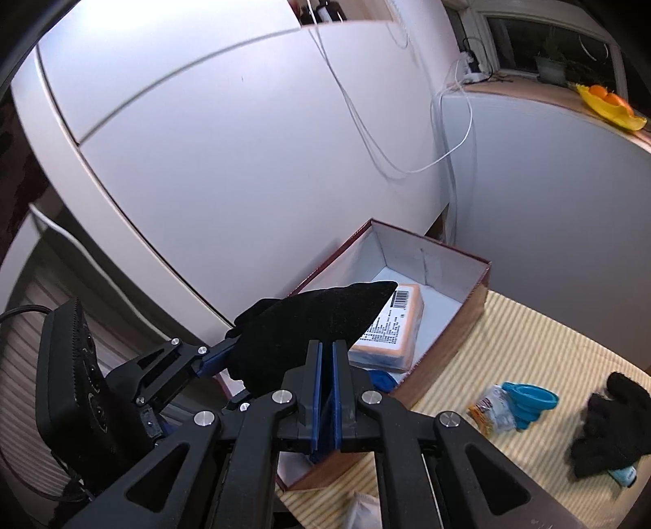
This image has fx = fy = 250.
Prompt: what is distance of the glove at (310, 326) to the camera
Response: approximately 148 mm

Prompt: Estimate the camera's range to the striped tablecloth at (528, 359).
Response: approximately 228 mm

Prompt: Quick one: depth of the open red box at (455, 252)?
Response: approximately 264 mm

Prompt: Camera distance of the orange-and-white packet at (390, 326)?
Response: approximately 294 mm

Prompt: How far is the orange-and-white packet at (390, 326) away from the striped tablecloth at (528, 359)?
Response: approximately 192 mm

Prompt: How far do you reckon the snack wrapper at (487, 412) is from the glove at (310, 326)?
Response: approximately 223 mm

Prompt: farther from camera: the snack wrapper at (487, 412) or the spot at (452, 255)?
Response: the spot at (452, 255)

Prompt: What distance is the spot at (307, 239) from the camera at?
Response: approximately 361 mm

